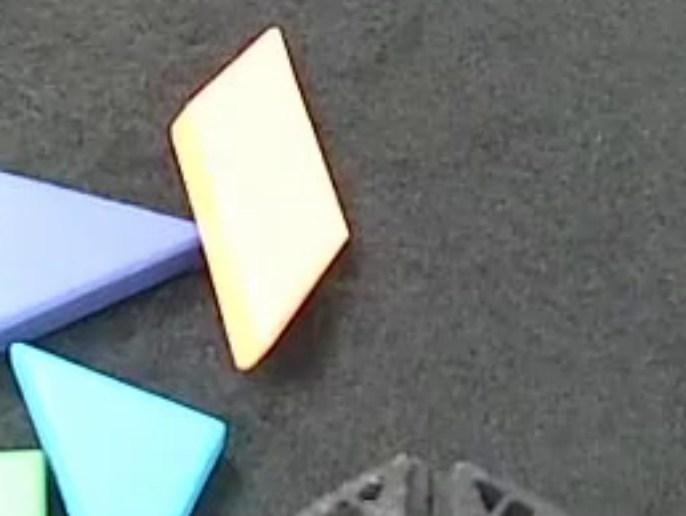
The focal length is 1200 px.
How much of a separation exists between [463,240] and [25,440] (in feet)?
0.265

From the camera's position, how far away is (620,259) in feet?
0.733

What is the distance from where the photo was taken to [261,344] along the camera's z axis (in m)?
0.191

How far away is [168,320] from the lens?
0.203 meters

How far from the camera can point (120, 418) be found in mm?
187

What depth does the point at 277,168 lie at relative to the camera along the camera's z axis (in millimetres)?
210

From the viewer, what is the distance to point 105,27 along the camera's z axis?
0.756 ft

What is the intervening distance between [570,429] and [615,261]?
37mm

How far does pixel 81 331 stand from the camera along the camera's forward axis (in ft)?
0.660

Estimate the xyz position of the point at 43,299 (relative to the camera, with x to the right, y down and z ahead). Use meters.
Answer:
(-0.046, 0.006, 0.197)

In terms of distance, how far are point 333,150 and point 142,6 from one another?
4.5 cm

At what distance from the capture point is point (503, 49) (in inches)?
9.65

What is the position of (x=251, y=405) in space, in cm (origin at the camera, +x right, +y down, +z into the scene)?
(-1.5, 2.4, 19.8)

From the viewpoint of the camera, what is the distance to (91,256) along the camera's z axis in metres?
0.202

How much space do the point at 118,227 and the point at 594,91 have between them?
0.328 ft

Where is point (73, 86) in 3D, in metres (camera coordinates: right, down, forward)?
(-0.047, -0.030, 0.223)

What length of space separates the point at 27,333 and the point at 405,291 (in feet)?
0.201
